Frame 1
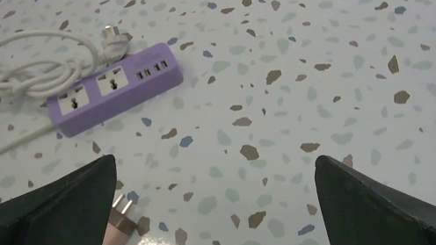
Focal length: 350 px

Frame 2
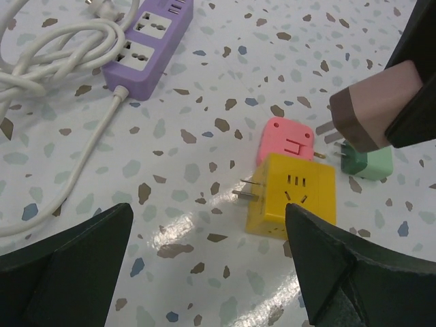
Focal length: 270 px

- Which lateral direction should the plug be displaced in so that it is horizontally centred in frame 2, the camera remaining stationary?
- Left.
